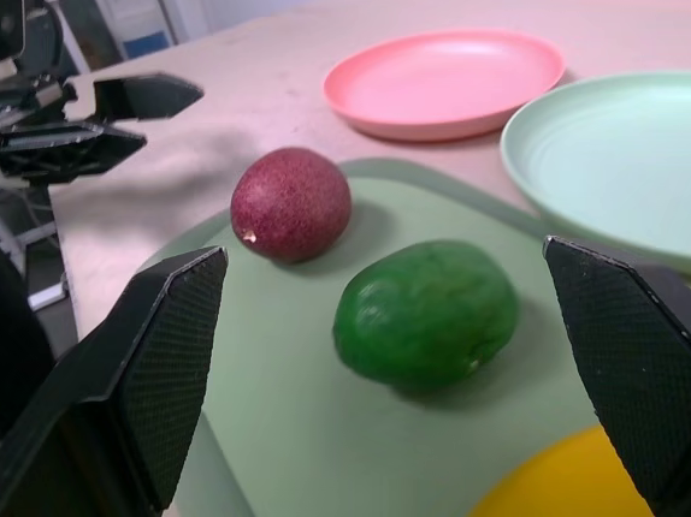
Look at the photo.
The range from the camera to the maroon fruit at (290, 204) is 23 centimeters.
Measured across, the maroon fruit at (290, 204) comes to 6 centimeters.
